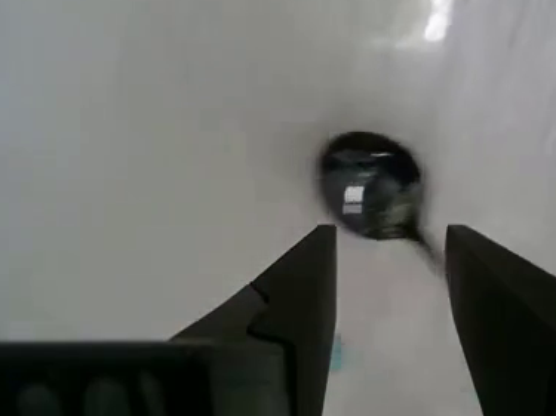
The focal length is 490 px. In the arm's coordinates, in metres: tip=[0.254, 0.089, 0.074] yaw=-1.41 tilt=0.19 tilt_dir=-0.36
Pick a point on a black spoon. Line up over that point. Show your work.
Black spoon: pixel (368, 169)
Where the gripper would land: (361, 182)
Offset right in the picture ≈ 0.003 m
Offset up in the picture ≈ 0.005 m
Picture right, in the arm's axes = (cos(yaw), sin(yaw)) = (cos(-1.41), sin(-1.41)) = (0.160, -0.987)
Picture up, in the arm's axes = (-sin(yaw), cos(yaw)) = (0.987, 0.160)
Move = offset right × picture right + offset up × picture up = 0.003 × (0.160, -0.987) + 0.005 × (0.987, 0.160) = (0.005, -0.002) m
New position = tip + move = (0.254, 0.089) + (0.005, -0.002) = (0.259, 0.087) m
Distance to move = √(0.005² + (-0.002)²) = 0.005 m
Lined up to begin with (within 0.02 m)? 0.005 < 0.02, so yes
